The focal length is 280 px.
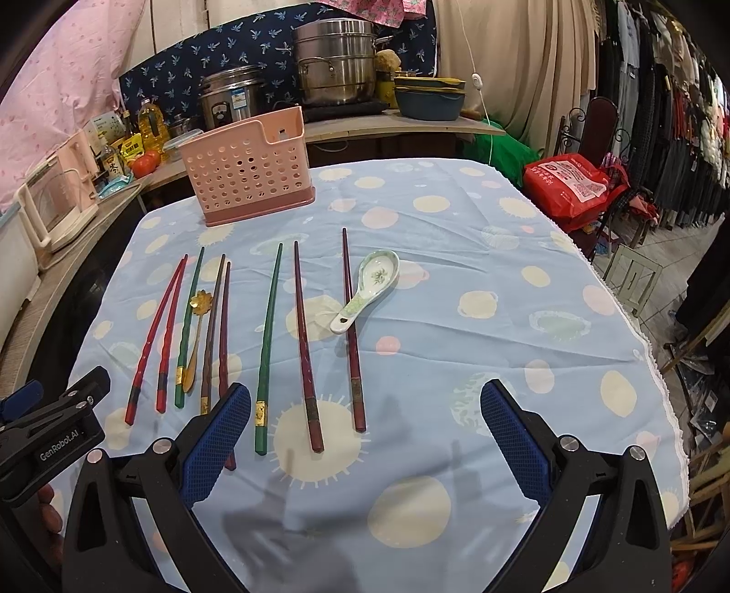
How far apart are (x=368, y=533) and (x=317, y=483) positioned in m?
0.047

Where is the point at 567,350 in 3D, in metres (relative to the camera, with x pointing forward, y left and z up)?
(0.205, -0.179, -0.039)

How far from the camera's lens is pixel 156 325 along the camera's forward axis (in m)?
0.256

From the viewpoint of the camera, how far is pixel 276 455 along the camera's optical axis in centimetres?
16.9

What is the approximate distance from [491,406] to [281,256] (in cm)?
28.1

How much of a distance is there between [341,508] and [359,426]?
0.059 metres

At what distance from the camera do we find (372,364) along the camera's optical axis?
0.706 ft

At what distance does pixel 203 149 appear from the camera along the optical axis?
30.5cm

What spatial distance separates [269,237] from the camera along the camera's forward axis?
34.7 cm

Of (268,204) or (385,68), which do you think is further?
(385,68)

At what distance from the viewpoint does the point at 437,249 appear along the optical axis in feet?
0.997

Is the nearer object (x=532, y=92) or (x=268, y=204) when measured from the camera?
(x=268, y=204)

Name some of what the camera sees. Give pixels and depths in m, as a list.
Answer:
- pink perforated utensil holder (249,171): 0.348 m
- white ceramic spoon (367,290): 0.264 m
- blue dotted cloth (502,292): 0.256 m
- red bag (570,187): 0.745 m
- gold flower spoon (197,329): 0.251 m

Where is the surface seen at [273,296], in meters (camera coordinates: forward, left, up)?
(0.271, 0.093, 0.010)

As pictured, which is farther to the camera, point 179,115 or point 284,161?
point 179,115

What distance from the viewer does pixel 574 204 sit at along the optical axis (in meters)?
0.726

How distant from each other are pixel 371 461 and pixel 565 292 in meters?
0.256

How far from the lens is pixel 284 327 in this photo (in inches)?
9.69
